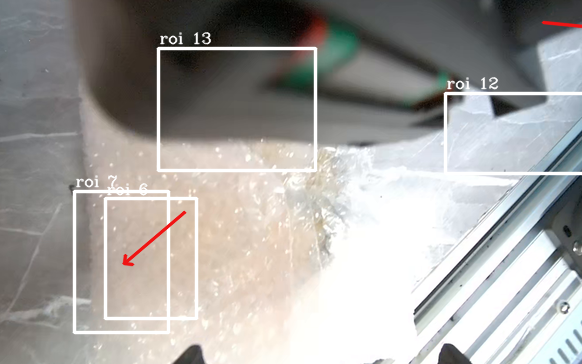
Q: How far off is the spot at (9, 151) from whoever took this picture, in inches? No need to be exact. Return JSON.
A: {"estimate_in": 8}
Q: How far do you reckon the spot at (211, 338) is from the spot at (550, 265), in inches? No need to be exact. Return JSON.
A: {"estimate_in": 11}
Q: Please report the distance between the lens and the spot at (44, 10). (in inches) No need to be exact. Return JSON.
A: {"estimate_in": 8}
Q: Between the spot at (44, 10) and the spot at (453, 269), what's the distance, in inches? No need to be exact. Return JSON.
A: {"estimate_in": 13}
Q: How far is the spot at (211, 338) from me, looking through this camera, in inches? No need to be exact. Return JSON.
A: {"estimate_in": 8}
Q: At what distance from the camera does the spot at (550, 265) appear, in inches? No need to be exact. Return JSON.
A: {"estimate_in": 9}
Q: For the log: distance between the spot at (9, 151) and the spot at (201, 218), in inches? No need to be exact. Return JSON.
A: {"estimate_in": 5}
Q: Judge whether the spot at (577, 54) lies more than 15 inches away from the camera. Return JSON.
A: {"estimate": false}
